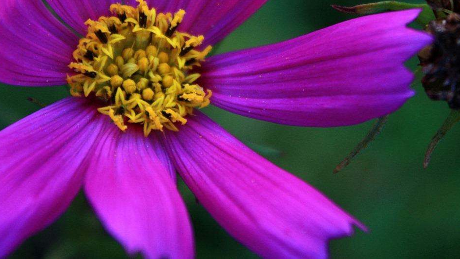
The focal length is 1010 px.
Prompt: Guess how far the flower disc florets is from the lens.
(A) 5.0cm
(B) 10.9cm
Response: B

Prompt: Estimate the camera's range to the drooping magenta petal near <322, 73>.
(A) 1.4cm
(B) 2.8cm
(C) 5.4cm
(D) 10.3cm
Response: D

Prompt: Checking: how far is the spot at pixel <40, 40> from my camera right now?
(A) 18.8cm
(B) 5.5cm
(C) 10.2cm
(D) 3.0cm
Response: C

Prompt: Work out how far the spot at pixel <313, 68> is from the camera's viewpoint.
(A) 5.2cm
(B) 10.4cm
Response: B

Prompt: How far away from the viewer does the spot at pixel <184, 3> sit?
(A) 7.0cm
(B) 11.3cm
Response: B

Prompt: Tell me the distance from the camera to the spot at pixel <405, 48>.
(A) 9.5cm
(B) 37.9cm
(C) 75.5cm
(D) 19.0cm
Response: A

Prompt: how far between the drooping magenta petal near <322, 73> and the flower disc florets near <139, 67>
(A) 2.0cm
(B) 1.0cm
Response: A

